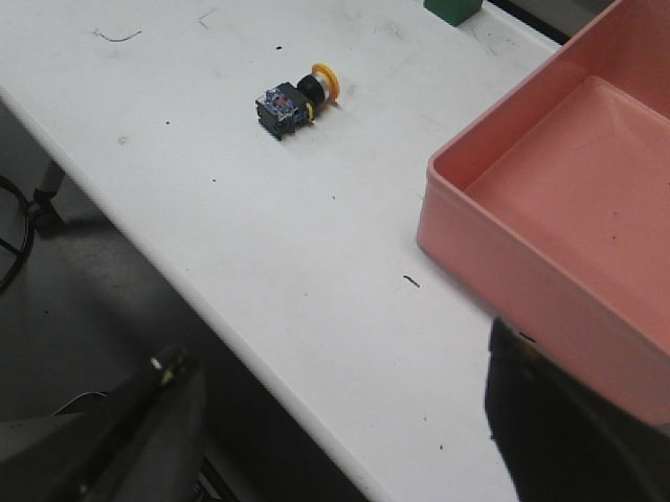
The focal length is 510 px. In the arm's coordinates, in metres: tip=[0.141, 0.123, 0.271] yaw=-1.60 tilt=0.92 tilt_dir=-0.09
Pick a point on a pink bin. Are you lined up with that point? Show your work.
Pink bin: pixel (545, 211)
Spot straight below the gripper: (314, 500)
Offset right in the image ≈ 0.201 m
Offset up in the image ≈ 0.224 m
Image right, in the arm's axes = (cos(yaw), sin(yaw)) = (cos(-1.60), sin(-1.60)) = (-0.029, -1.000)
Image up, in the arm's axes = (-sin(yaw), cos(yaw)) = (1.000, -0.029)
Move = offset right × image right + offset up × image up = 0.201 × (-0.029, -1.000) + 0.224 × (1.000, -0.029) = (0.218, -0.207) m
Target = tip + move = (0.141, 0.123) + (0.218, -0.207) = (0.359, -0.084) m
Distance to move = √(0.218² + (-0.207)²) = 0.301 m
Lined up (within 0.02 m)? 0.301 ≥ 0.02, so no
